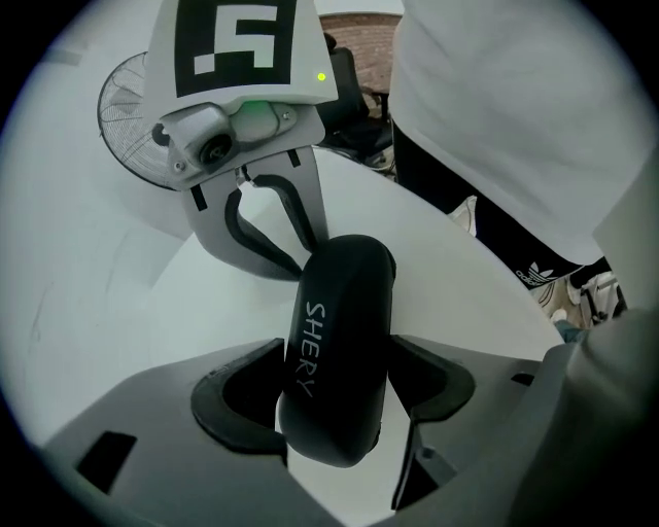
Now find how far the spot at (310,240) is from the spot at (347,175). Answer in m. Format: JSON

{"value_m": 0.135}

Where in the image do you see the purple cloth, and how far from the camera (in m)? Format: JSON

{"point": null, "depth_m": null}

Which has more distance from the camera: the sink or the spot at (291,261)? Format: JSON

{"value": null}

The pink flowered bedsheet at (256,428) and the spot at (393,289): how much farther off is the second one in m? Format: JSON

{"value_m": null}

